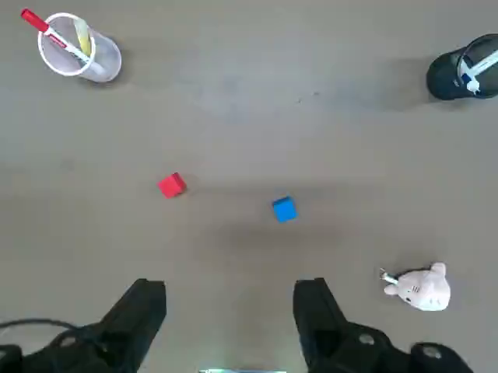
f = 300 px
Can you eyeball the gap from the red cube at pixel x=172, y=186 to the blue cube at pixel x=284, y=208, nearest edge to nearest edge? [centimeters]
16.9 cm.
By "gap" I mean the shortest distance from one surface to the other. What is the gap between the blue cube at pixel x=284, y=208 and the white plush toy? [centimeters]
21.1 cm.
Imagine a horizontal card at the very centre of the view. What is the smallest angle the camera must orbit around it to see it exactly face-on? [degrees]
12 deg.
